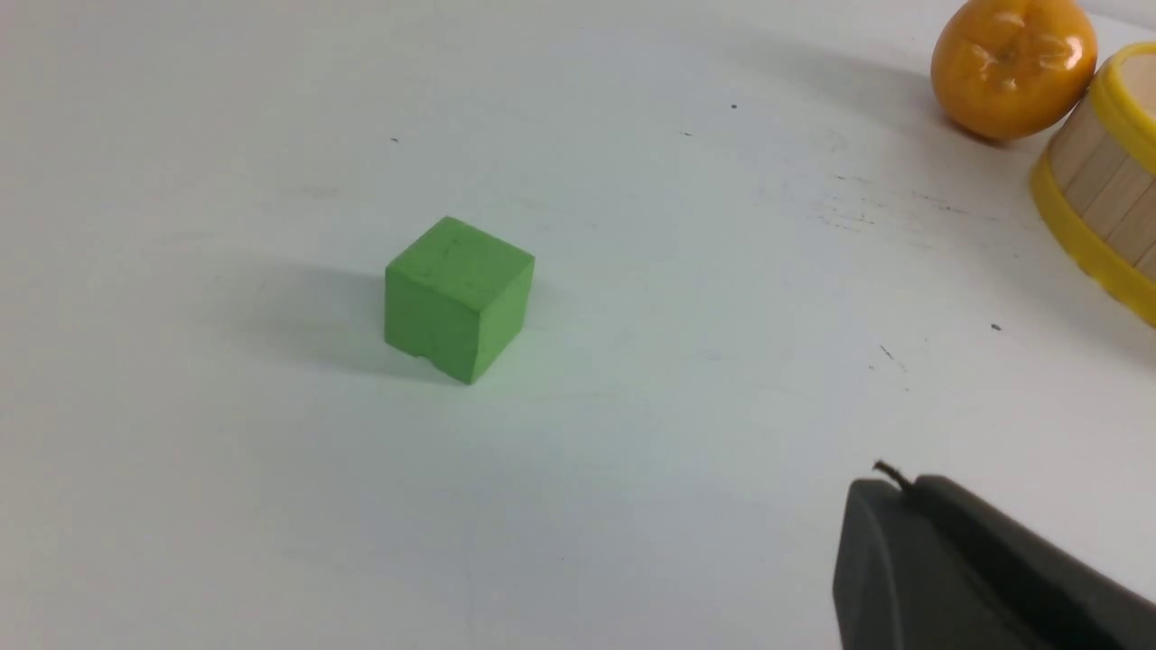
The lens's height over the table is 0.203 metres.
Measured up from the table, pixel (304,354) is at 0.000 metres.
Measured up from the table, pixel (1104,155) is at 0.042 metres.
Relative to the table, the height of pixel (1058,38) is 0.067 metres.
